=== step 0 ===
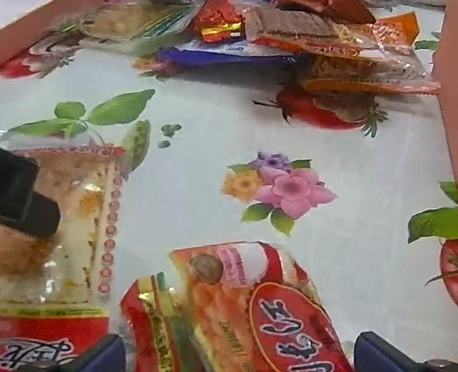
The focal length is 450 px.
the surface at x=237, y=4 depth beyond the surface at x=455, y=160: 11.7 cm.
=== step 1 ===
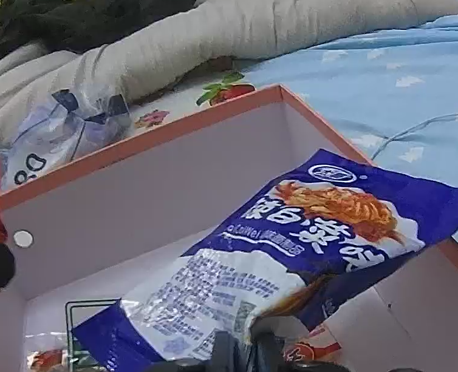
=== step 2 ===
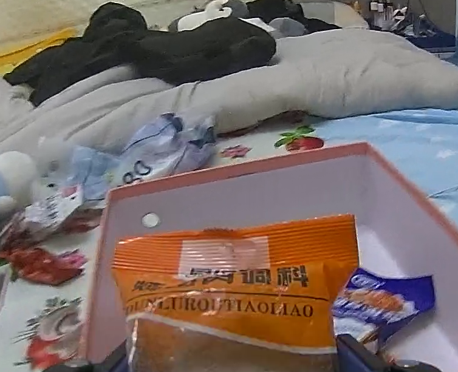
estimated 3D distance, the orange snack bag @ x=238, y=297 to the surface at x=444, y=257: 29.1 cm.
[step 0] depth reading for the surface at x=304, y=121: 28.4 cm.
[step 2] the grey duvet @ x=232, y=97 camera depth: 82.6 cm.
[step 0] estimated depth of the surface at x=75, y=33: 40.4 cm.
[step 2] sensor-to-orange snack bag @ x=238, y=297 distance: 13.5 cm.
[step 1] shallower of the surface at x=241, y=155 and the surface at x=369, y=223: The surface at x=369, y=223.
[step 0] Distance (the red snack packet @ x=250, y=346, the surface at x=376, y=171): 15.1 cm.
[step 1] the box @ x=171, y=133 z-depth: 37.1 cm.
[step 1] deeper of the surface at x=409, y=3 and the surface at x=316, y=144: The surface at x=409, y=3.
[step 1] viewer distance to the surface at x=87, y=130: 55.2 cm.
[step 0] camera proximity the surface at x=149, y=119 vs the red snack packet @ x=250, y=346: The red snack packet @ x=250, y=346.
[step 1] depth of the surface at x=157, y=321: 16.5 cm.
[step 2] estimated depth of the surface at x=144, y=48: 99.4 cm.
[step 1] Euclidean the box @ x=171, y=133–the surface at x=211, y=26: 38.2 cm.
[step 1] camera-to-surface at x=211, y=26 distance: 68.9 cm.
